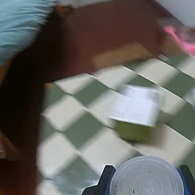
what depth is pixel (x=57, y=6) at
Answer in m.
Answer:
roughly 2.361 metres
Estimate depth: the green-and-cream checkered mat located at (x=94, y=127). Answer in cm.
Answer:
roughly 42.3 centimetres
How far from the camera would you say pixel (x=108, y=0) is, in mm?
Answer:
roughly 2454 millimetres
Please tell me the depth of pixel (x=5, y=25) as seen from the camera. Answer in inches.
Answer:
roughly 35.8 inches
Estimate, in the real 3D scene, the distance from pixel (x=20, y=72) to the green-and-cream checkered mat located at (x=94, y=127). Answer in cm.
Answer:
roughly 132.8 centimetres
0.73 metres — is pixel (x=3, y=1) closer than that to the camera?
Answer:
nope
